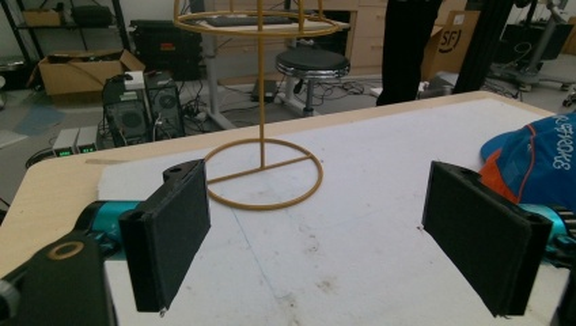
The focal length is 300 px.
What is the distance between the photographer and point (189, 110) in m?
2.025

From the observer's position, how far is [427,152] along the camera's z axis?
0.451m

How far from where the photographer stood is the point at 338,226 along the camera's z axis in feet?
1.017

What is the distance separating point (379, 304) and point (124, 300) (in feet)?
0.666

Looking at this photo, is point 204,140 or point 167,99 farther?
point 167,99

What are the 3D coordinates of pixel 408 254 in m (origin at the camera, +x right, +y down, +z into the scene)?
(0.115, 0.088, 0.281)

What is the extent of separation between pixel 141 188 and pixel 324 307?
0.249 meters

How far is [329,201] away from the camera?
34.2cm

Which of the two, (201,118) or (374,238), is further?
(201,118)

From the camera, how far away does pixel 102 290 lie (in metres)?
0.050

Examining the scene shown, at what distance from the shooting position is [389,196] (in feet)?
1.164

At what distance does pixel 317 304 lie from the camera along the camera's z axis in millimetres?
234

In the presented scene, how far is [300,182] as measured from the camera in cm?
37.2

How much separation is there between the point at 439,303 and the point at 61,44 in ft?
10.975

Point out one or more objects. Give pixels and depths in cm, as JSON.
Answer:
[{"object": "stand", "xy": [264, 166], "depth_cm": 39.1}, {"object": "cap", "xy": [537, 159], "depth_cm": 29.5}]

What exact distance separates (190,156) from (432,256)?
322 millimetres

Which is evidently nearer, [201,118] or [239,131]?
[239,131]

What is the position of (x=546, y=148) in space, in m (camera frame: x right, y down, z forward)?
(0.257, -0.014, 0.291)
